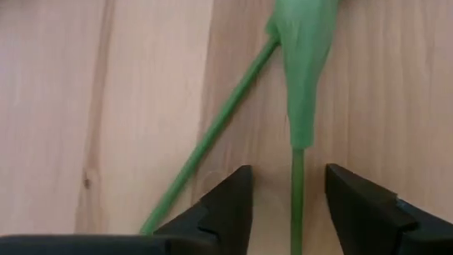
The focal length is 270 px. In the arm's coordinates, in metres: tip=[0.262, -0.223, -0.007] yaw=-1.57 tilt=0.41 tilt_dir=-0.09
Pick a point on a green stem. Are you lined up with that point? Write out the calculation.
Green stem: at (296, 205)
Going straight down, the gripper lands at: (284, 177)
Offset right in the image ≈ 0.005 m
Offset up in the image ≈ -0.012 m
Image right, in the arm's axes = (cos(yaw), sin(yaw)) = (cos(-1.57), sin(-1.57)) = (0.001, -1.000)
Image up, in the arm's axes = (-sin(yaw), cos(yaw)) = (1.000, 0.001)
Move = offset right × image right + offset up × image up = 0.005 × (0.001, -1.000) + (-0.012) × (1.000, 0.001) = (-0.012, -0.005) m
Target = tip + move = (0.262, -0.223) + (-0.012, -0.005) = (0.250, -0.228) m
Length of the move = √((-0.012)² + (-0.005)²) = 0.013 m
Lined up (within 0.02 m)? 0.013 < 0.02, so yes
